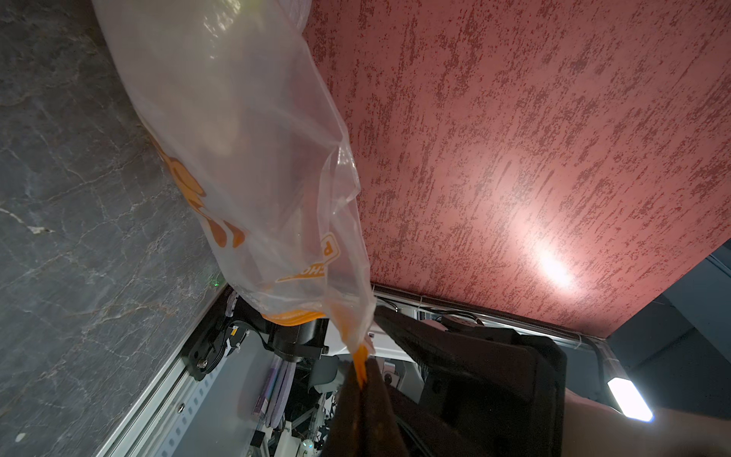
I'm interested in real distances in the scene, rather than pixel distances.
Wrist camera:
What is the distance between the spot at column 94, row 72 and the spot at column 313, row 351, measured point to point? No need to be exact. 13 in
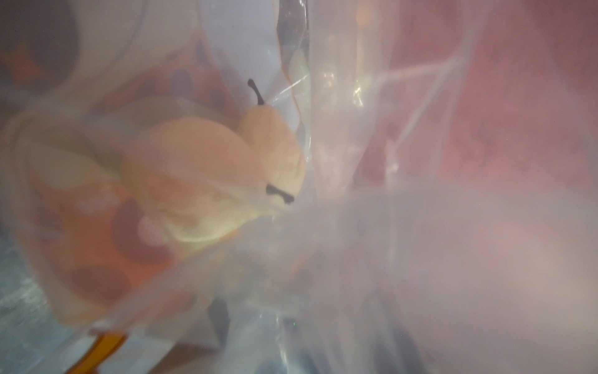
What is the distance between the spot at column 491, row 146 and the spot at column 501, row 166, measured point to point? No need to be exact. 2 in
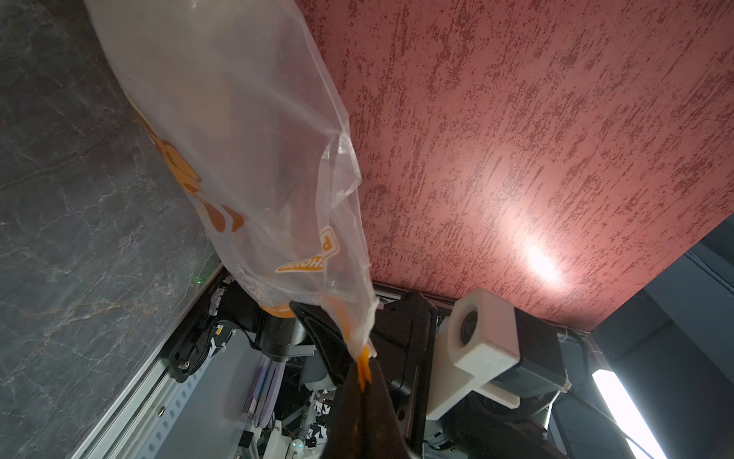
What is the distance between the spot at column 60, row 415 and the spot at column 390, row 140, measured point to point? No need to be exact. 21 in
